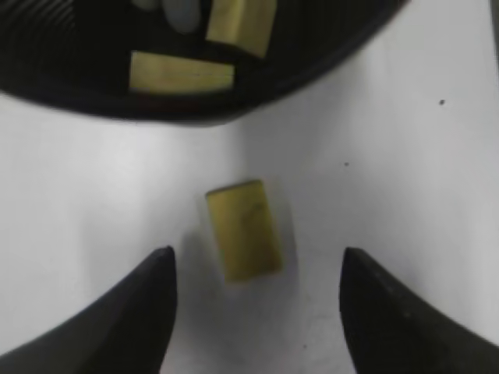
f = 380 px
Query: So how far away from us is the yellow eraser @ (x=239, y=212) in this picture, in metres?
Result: 0.139 m.
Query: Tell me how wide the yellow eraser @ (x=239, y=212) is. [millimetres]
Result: 22 mm.
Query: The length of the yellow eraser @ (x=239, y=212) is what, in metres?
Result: 0.034 m.
